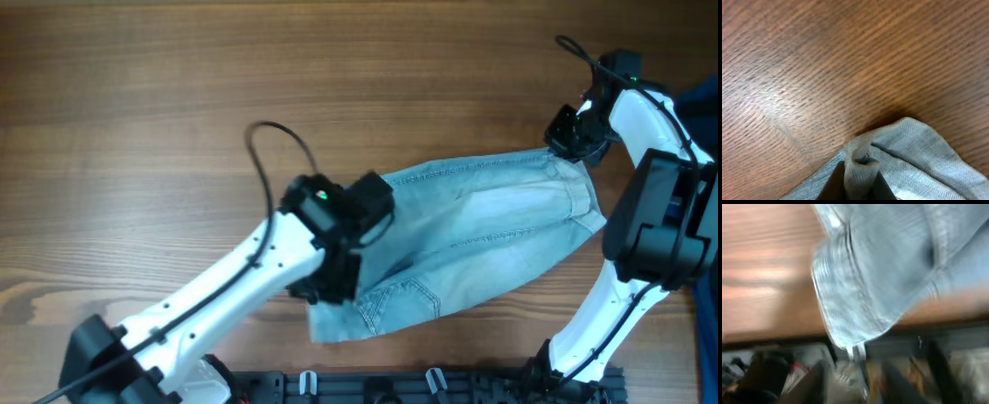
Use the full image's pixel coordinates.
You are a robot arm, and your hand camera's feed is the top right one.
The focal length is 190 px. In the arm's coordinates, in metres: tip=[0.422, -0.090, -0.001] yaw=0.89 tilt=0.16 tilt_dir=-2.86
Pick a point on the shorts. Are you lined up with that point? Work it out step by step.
Shorts: pixel (909, 153)
Where the gripper would land: (861, 158)
Gap right in the image ~ 0.024 m
Gap up in the image ~ 0.007 m
Image right, in the arm's axes = (cos(yaw), sin(yaw)) = (cos(0.89), sin(0.89)) = (0.629, 0.777)
Image up, in the arm's axes = (-sin(yaw), cos(yaw)) = (-0.777, 0.629)
Move = gap right * image right + gap up * image up = 0.024 * (0.629, 0.777) + 0.007 * (-0.777, 0.629) = (0.010, 0.023) m
Goal = tip + move = (0.422, -0.090) + (0.010, 0.023) = (0.432, -0.067) m
Distance to move = sqrt(0.010**2 + 0.023**2) = 0.025 m
Lined up (within 0.02 m)? 0.025 >= 0.02, so no
